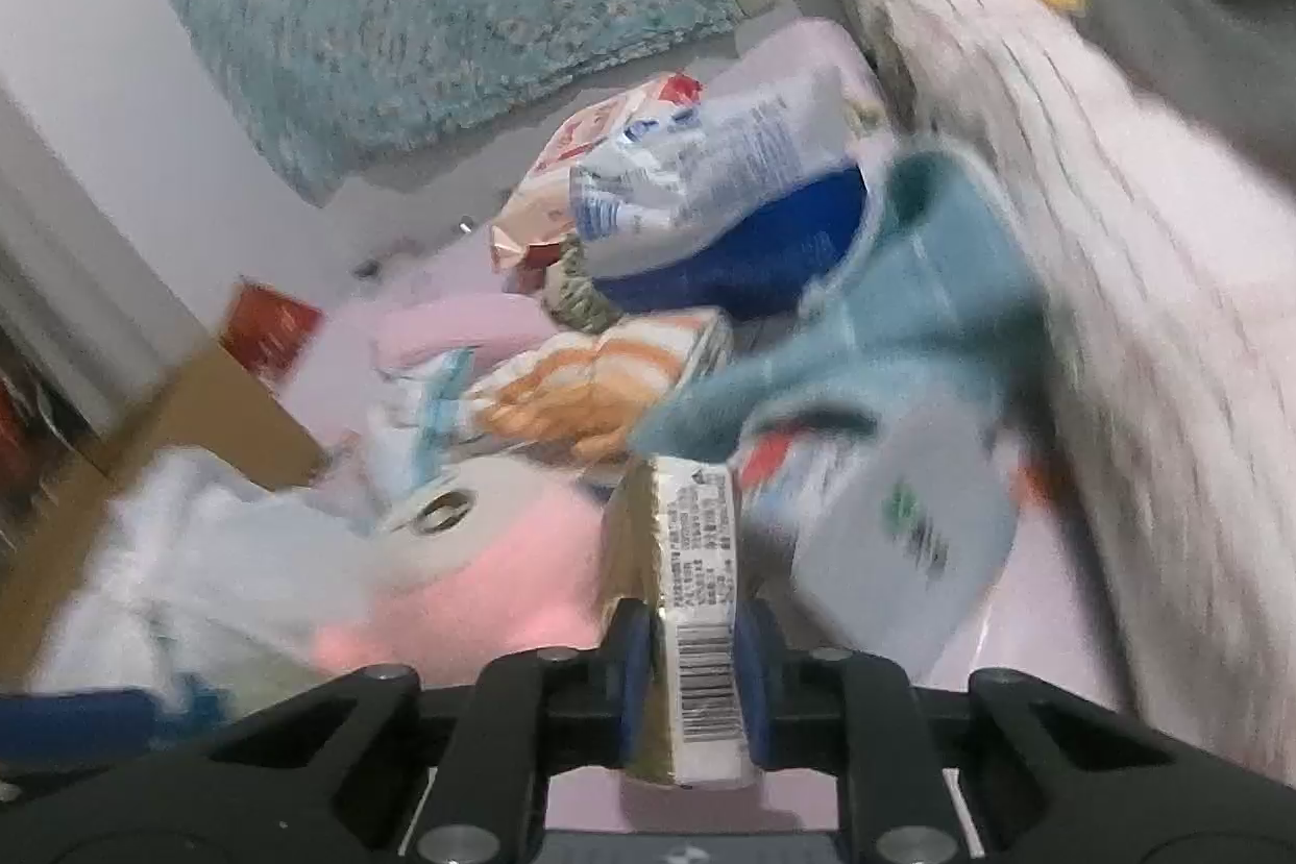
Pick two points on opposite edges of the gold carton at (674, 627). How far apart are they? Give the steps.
Actual size ≈ 5.6 cm
Opposite edges: (662, 457), (687, 787)
Size in pixels = √((687 - 662)² + (787 - 457)²) = 331 px
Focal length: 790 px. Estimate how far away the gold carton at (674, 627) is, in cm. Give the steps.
Depth = focal length × actual size / size in pixels = 790 × 5.6 / 331 = 13.4 cm
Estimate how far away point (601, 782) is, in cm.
20.6
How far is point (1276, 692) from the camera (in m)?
0.10
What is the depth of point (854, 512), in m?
0.17
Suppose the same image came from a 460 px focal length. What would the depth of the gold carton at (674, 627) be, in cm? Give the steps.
Depth = focal length × actual size / size in pixels = 460 × 5.6 / 331 = 7.8 cm
